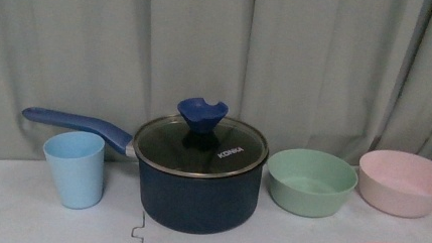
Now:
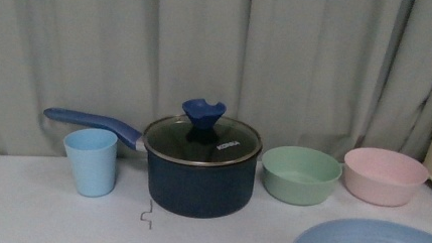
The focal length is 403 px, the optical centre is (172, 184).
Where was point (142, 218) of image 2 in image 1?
[133, 234]
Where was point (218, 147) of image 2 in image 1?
[218, 155]
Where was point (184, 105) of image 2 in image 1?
[180, 106]
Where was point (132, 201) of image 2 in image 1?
[122, 213]
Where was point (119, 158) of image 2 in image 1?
[108, 163]
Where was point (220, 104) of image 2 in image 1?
[220, 104]
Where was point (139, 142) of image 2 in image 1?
[129, 147]
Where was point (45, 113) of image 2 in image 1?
[24, 114]
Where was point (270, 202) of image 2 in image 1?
[277, 213]
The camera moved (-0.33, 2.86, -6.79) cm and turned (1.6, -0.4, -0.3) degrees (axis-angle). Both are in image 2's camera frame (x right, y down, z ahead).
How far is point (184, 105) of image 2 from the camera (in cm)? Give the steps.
In image 1: (180, 106)
Lens distortion: small
With the camera's turn undone = (180, 106) rotated by (-1.6, 0.4, 0.3) degrees = (183, 118)
Disparity in y = 118 − 105 = 13 px
Pixels from centre = 118 − 184 = -66 px
Depth = (focal length × move down − pixels from centre × move ahead) ÷ disparity = (403 × 2.86 − (-66) × (-6.79)) ÷ 13 = (1152.58 − 448.14) ÷ 13 = 704.44 ÷ 13 = 54.2 cm
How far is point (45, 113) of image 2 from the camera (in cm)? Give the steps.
In image 1: (24, 114)
Lens distortion: small
With the camera's turn undone = (24, 114) rotated by (-1.6, 0.4, 0.3) degrees = (28, 125)
Disparity in x = 28 − 45 = -17 px
Pixels from centre = 28 − 172 = -144 px
Depth = (focal length × move right − pixels from centre × move ahead) ÷ disparity = (403 × (-0.33) − (-144) × (-6.79)) ÷ (-17) = (-132.99 − 977.76) ÷ (-17) = -1110.75 ÷ (-17) = 65.3 cm
